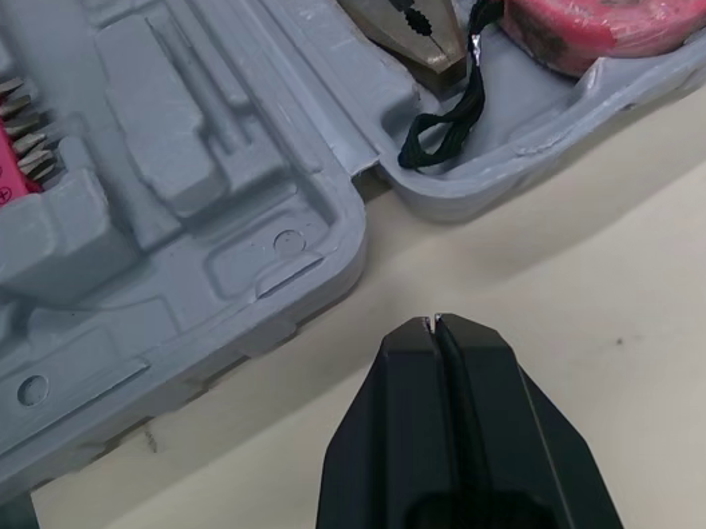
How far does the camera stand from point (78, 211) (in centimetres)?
13.5

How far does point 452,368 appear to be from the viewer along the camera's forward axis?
0.074 metres

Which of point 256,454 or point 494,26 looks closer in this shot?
point 256,454

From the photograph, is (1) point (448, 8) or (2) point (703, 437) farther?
(1) point (448, 8)

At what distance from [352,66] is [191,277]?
67 millimetres

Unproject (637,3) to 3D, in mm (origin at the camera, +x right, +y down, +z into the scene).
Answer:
(67, -62, 122)

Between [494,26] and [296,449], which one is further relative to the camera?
[494,26]

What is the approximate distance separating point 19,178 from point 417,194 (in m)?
0.101

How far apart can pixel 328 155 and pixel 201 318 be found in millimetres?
48

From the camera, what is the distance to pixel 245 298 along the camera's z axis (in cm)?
11.3

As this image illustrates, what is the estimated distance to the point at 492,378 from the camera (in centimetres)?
7.0

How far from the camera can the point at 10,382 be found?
0.415ft

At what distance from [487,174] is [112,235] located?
0.296 ft

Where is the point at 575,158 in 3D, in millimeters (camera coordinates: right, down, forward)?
(59, -28, 136)

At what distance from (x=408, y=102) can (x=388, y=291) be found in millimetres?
47

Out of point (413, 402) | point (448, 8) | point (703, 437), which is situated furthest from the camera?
point (448, 8)

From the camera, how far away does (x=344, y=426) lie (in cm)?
7.1

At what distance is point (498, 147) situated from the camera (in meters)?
0.130

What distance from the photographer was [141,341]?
0.414 feet

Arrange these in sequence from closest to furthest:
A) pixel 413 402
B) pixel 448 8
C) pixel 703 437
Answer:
1. pixel 413 402
2. pixel 703 437
3. pixel 448 8

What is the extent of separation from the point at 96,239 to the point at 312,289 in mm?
58

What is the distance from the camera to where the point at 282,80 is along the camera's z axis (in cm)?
13.8

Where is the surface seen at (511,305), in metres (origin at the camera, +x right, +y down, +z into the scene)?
(0.038, 0.010, 0.124)
